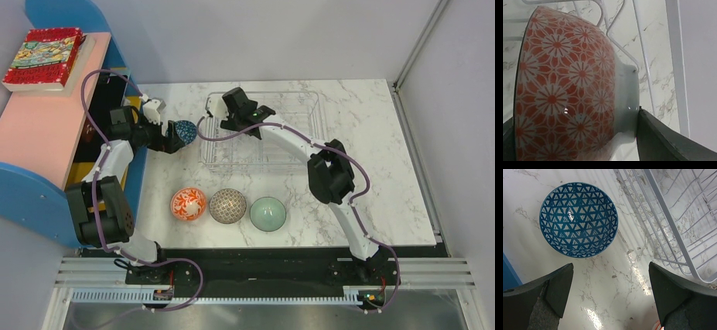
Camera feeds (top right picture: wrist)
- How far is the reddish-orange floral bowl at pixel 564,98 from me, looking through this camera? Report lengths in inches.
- About 4.3 inches.
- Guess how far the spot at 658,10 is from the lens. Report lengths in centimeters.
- About 37.8 centimeters.
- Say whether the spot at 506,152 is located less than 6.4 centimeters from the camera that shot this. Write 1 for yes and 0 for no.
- 0
